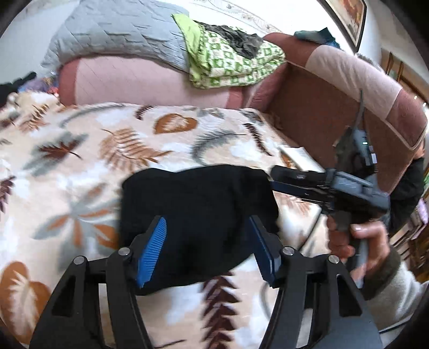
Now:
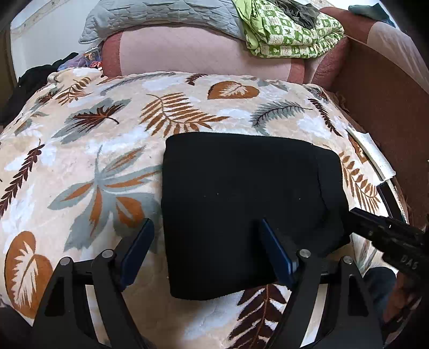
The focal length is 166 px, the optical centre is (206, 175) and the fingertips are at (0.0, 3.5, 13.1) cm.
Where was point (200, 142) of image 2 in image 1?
[153, 177]
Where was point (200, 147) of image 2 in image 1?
[153, 181]
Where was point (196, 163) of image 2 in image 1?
[152, 196]
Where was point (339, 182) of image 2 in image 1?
[270, 195]
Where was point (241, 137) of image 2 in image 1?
[184, 170]
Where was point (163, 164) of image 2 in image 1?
[125, 196]
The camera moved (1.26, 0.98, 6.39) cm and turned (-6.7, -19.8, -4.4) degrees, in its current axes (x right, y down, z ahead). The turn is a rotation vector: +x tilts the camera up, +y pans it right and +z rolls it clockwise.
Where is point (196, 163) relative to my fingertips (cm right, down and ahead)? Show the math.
In image 1: (152, 196)
Lens distortion: too large to triangulate
Depth ≈ 14.7 cm
Right of the camera = (x - centre x) · depth / focal length = (196 - 206) · 14.7 / 166 = -0.9 cm
Down from the camera = (y - centre y) · depth / focal length = (163 - 175) · 14.7 / 166 = -1.1 cm
Offset = (right, down, depth) - fingertips = (-0.9, -1.1, 14.7) - (0.0, 3.5, 13.1) = (-0.9, -4.6, 1.6) cm
Would closing now pinch that exact spot? no
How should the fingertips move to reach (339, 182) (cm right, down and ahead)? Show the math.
In image 1: (270, 195)
Lens distortion: too large to triangulate
Depth ≈ 15.4 cm
Right of the camera ≈ 16.4 cm
Down from the camera ≈ 0.8 cm
Offset = (right, down, depth) - fingertips = (16.4, 0.8, 15.4) - (0.0, 3.5, 13.1) = (16.4, -2.7, 2.3) cm
Would closing now pinch that exact spot? no
